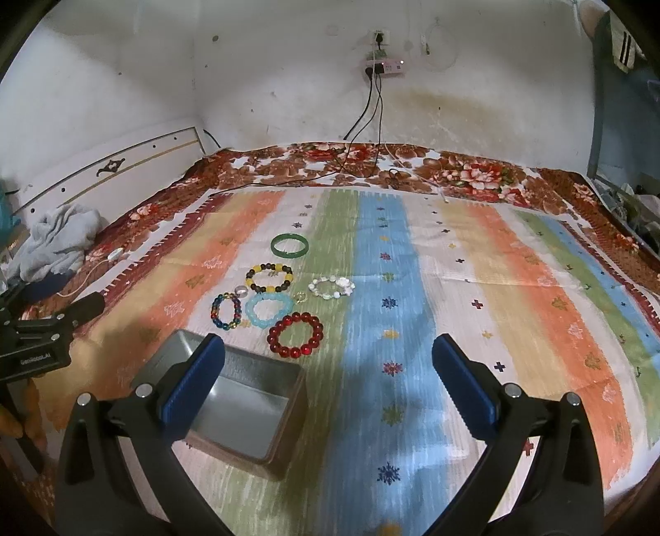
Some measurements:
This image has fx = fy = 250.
From the floral blanket @ (474, 173), how far is the striped cloth @ (515, 288)?
=> About 25.6 in.
The striped cloth @ (515, 288): less than 30 in from camera? Return a boolean.
=> True
Estimate how far the open empty metal tin @ (243, 406) lies from the wall socket @ (383, 69) in the physical scene.
=> About 43.7 in.
Estimate the camera's range to the open empty metal tin @ (243, 406).
=> About 8.6 in.
Work out how much farther the floral blanket @ (474, 173) lies from the camera than the surface at (542, 215) does.
=> About 6.7 in.
